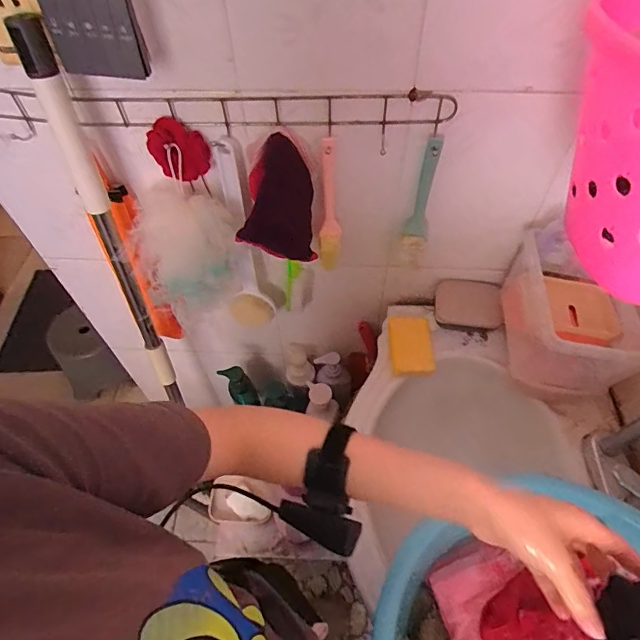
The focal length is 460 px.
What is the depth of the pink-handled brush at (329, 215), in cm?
62.1
